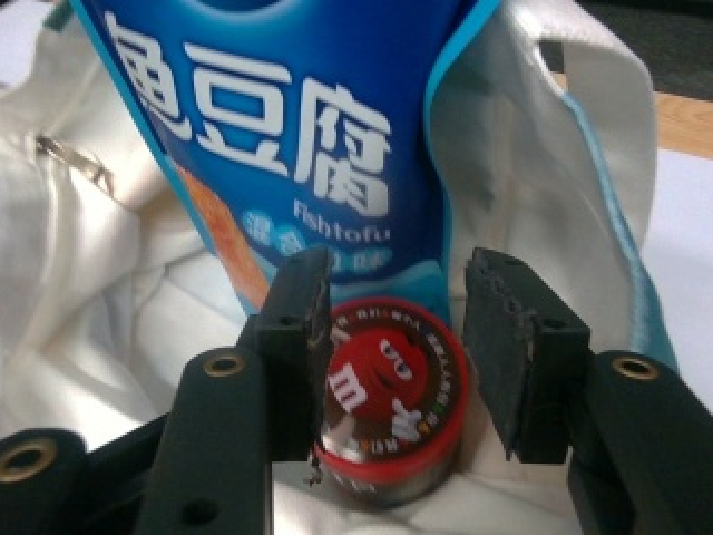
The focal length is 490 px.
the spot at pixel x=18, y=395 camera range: 0.19 m
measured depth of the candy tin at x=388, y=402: 0.17 m
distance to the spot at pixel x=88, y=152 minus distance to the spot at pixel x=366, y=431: 0.10 m
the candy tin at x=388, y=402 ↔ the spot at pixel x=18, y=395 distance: 0.15 m
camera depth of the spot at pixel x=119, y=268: 0.25 m
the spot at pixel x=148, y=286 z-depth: 0.29 m
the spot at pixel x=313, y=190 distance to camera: 0.16 m
